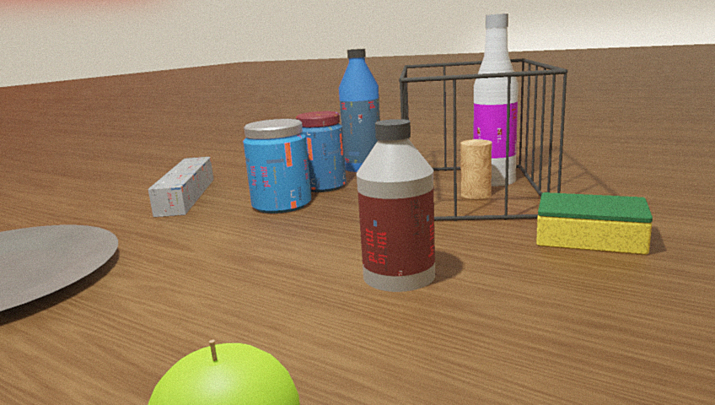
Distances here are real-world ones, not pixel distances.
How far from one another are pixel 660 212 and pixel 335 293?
402 mm

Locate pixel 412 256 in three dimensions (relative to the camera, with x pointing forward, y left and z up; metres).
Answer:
(0.453, -0.047, -0.047)

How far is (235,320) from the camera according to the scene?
1.417ft

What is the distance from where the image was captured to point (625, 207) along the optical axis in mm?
517

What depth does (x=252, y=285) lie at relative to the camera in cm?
49.1

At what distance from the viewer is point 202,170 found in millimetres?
817

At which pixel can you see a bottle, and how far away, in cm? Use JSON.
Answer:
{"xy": [358, 110], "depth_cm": 84.2}

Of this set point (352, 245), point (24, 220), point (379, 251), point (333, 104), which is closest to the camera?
point (379, 251)

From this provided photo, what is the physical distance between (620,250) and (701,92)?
129.0 centimetres

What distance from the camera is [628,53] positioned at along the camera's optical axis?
3.351 m

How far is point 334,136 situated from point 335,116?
28mm

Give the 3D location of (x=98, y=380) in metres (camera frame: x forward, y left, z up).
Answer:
(0.365, 0.179, -0.123)

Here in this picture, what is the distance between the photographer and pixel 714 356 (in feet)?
1.139

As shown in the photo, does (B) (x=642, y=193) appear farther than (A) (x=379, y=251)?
Yes

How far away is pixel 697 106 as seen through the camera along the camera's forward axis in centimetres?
128.0

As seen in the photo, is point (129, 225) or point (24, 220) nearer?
point (129, 225)

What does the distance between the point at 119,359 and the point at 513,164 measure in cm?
56.5

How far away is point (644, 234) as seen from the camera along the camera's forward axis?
494mm
